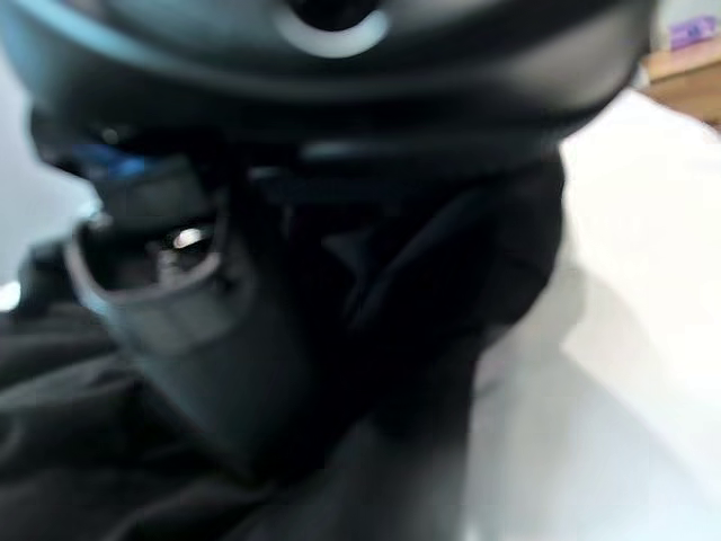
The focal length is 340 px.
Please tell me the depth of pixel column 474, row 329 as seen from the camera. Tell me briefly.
The depth of pixel column 474, row 329 is 0.110 meters.
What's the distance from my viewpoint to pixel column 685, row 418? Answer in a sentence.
Pixel column 685, row 418 appears at a camera distance of 0.076 meters.
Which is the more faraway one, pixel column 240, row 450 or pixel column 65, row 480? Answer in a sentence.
Comparing pixel column 65, row 480 and pixel column 240, row 450, the more distant object is pixel column 65, row 480.
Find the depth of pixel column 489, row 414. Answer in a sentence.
The range from the camera to pixel column 489, row 414 is 0.093 meters.
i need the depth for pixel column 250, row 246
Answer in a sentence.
The z-distance from the camera to pixel column 250, row 246 is 0.056 meters.
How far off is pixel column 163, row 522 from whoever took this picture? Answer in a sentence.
The camera is separated from pixel column 163, row 522 by 0.075 meters.
